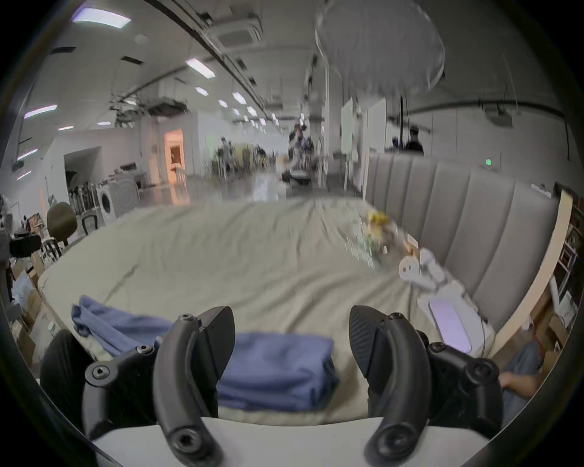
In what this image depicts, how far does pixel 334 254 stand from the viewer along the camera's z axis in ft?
1.83

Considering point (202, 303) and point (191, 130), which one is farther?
point (191, 130)

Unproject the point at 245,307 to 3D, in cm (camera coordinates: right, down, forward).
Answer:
(-10.6, 16.8, 36.3)

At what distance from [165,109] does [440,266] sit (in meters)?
8.12

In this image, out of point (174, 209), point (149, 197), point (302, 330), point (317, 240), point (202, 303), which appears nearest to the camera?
point (302, 330)

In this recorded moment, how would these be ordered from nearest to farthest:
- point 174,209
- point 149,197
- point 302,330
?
1. point 302,330
2. point 174,209
3. point 149,197

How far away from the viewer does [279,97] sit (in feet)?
19.25

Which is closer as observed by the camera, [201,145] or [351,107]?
[351,107]

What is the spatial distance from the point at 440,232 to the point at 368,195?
0.65 meters

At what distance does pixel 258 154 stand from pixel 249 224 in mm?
6690

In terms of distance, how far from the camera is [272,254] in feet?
1.83

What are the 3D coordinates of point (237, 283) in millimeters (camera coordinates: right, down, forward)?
(-145, 133, 433)

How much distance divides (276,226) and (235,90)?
7.94 metres

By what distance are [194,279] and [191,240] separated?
0.877 feet

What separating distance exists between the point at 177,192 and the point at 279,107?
5.38 metres

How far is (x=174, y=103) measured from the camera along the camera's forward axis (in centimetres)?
432.2

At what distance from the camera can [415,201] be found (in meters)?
0.60

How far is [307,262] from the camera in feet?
1.70

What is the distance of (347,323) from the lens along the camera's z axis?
1.049 ft

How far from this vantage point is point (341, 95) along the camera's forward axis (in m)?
4.46

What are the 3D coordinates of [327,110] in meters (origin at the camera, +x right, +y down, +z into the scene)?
(1.164, -4.089, 4.698)

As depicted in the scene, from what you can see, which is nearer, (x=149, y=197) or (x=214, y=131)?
(x=149, y=197)

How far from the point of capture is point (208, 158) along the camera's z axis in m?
6.17
